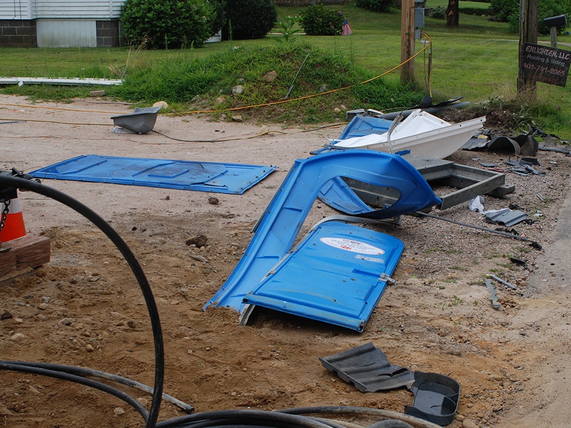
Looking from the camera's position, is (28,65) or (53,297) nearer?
(53,297)

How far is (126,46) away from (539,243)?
1925cm

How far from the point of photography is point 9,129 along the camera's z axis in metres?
10.3

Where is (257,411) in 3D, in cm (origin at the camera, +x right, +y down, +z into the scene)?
(-12, 83, 279)

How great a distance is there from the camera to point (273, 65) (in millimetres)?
12788

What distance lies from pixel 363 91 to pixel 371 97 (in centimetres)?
21

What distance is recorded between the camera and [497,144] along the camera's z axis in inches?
363

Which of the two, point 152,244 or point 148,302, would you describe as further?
point 152,244

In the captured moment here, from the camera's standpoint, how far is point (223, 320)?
421 centimetres

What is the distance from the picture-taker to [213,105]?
478 inches

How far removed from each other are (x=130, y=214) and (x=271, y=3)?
20.4 meters

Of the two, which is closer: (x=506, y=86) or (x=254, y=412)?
(x=254, y=412)

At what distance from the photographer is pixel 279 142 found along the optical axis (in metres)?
9.96

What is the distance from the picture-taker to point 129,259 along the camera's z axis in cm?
216

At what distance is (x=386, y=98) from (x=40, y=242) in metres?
8.72

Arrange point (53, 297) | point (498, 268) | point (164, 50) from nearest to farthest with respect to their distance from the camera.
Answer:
point (53, 297), point (498, 268), point (164, 50)

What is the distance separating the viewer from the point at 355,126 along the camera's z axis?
9646 millimetres

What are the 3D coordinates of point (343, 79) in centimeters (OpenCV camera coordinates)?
(112, -258, 1265)

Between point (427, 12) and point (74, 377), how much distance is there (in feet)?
130

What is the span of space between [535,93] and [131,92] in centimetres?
768

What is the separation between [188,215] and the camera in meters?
6.28

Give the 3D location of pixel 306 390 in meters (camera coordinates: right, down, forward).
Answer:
(0.11, 0.91, 3.39)

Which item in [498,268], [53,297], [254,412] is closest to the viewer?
[254,412]
